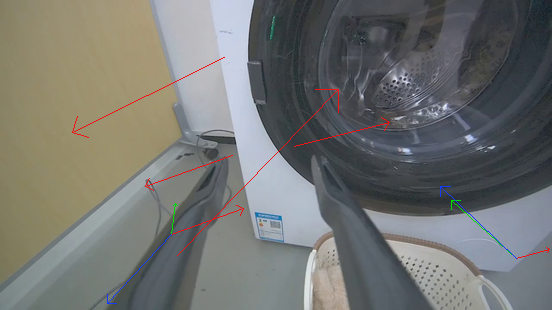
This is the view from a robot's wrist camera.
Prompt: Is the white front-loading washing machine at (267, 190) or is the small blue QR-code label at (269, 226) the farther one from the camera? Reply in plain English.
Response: That's the small blue QR-code label.

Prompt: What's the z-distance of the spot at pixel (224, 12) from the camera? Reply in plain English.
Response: The spot at pixel (224, 12) sits about 0.291 m away.

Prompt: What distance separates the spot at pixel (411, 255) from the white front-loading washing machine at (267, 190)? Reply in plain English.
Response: They're about 0.330 m apart.

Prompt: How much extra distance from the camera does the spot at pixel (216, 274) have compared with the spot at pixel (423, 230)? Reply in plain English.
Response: Approximately 0.121 m.

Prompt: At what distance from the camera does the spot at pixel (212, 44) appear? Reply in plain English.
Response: About 0.848 m.

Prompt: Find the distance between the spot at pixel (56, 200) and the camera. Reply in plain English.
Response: Estimated at 0.589 m.

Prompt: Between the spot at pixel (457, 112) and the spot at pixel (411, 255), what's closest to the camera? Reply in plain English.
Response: I'd say the spot at pixel (457, 112).

